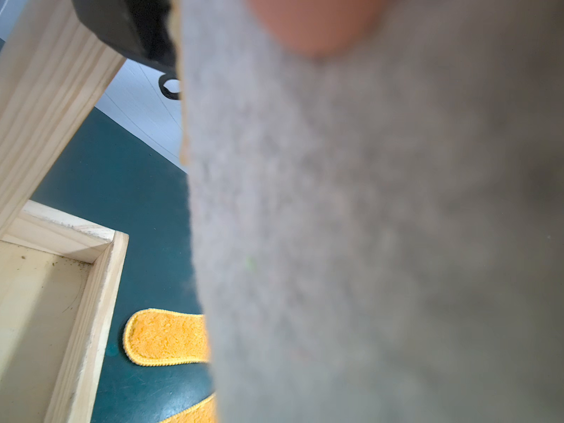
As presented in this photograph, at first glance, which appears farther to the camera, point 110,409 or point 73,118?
point 110,409

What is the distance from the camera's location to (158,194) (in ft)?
1.468

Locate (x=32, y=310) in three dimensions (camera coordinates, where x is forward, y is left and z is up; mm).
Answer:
(226, 228, -84)

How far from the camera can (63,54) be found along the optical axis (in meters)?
0.117

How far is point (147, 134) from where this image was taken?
0.519m

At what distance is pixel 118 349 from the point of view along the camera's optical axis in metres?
0.265

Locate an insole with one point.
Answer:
[355, 219]

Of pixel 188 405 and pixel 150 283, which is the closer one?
pixel 188 405

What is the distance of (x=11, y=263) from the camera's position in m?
0.233

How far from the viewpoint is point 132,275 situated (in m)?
0.322

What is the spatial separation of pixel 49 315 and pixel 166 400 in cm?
14.6

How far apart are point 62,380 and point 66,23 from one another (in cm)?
25.7

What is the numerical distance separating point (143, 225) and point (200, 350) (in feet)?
0.648

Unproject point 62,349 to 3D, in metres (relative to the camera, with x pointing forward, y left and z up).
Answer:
(0.227, 0.202, -0.118)

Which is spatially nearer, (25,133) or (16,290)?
(25,133)

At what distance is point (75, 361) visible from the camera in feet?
0.697

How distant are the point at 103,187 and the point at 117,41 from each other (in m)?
0.373

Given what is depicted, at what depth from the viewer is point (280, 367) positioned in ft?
0.182
